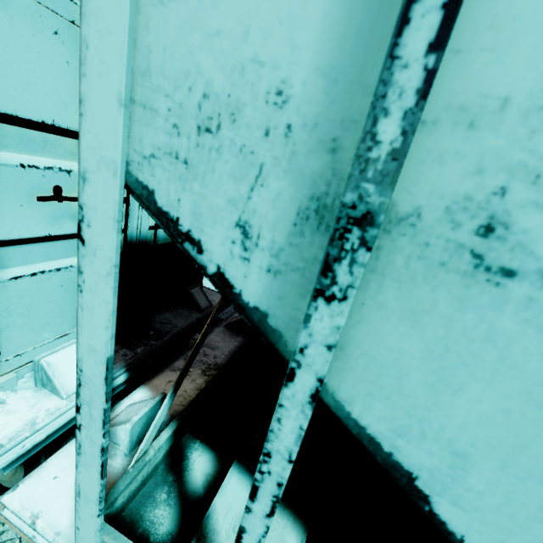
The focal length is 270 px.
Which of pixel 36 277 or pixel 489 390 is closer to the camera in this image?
pixel 489 390

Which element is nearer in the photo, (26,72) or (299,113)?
(299,113)

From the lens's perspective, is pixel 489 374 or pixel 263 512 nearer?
pixel 489 374

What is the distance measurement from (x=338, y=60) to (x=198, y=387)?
7.94 ft

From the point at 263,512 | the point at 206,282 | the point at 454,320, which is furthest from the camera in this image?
the point at 206,282

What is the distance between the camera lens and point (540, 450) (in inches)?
19.9

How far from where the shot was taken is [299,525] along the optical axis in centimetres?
135

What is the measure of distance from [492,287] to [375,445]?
424mm

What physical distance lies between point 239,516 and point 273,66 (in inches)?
70.5

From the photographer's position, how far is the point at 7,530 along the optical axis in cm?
229

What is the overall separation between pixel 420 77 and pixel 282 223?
12.6 inches

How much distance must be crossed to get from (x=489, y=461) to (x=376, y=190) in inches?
22.9

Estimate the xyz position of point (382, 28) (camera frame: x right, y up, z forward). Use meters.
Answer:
(0.18, 0.40, 0.44)

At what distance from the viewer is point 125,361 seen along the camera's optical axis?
7.89 feet

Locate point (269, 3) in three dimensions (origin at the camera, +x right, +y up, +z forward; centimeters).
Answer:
(0, 48, 49)

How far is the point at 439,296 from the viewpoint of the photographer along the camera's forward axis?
19.8 inches

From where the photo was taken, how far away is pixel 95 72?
2.05ft

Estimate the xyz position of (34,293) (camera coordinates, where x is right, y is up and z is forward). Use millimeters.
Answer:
(-1674, -153, 1917)

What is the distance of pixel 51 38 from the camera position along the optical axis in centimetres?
155

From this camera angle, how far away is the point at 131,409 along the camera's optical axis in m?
1.86

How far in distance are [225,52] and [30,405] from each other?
2422mm

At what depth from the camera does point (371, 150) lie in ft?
1.48

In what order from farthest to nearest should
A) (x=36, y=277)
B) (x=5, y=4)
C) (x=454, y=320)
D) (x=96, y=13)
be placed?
(x=36, y=277) → (x=5, y=4) → (x=96, y=13) → (x=454, y=320)
